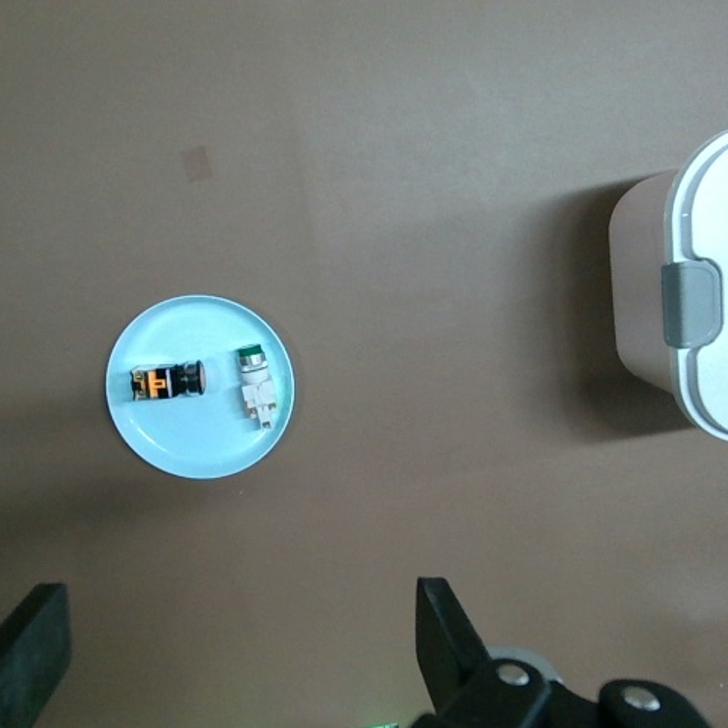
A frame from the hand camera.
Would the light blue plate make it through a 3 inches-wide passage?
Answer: no
